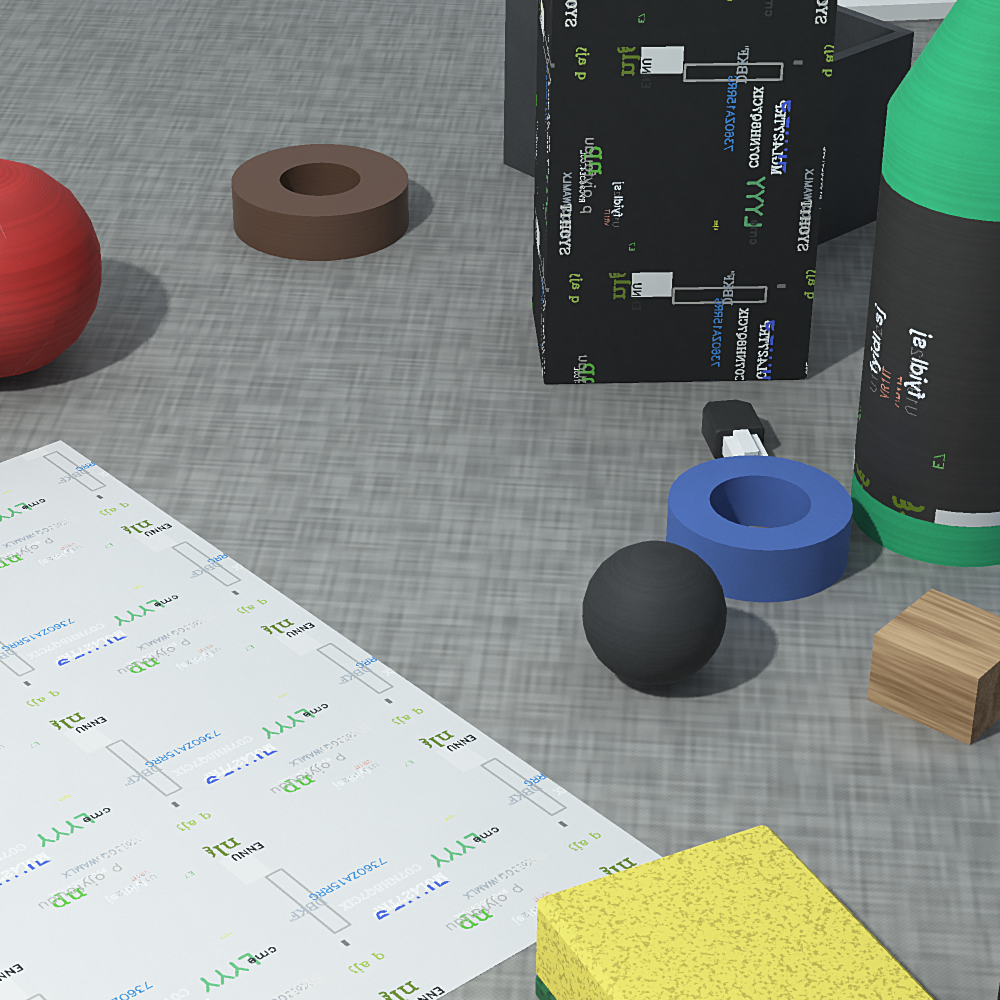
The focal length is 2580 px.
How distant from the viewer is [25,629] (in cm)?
78.0

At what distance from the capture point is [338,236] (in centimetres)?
99.6

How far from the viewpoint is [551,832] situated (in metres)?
0.70

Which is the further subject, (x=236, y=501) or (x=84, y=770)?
(x=236, y=501)

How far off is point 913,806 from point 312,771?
0.17 meters

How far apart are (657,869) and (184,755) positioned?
15.7cm

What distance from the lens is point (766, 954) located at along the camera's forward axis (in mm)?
611

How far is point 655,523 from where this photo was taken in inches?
32.95

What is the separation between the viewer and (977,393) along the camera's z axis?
784 millimetres

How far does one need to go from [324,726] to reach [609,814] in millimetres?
89

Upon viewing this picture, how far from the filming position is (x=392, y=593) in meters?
0.80

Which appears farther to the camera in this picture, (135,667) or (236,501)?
(236,501)

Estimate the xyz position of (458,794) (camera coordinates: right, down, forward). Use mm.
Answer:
(-11, 81, 713)

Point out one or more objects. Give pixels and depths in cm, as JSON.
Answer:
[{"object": "plug", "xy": [732, 429], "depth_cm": 86.7}, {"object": "block", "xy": [940, 666], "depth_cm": 73.1}]

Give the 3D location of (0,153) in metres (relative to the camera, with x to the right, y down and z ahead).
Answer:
(-0.210, -0.146, 1.086)

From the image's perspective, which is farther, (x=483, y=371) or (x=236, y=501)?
(x=483, y=371)

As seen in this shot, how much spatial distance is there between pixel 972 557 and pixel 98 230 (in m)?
0.39

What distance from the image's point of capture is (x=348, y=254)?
100.2cm
